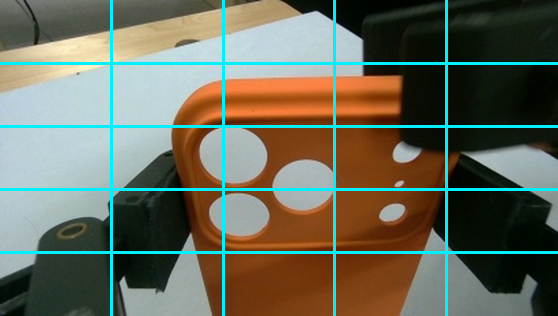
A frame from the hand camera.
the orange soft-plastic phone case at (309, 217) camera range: 74 mm
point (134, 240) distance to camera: 63 mm
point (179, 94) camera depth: 310 mm
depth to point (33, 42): 1299 mm
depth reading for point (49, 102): 268 mm
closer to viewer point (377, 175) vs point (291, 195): point (377, 175)
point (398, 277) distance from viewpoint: 88 mm
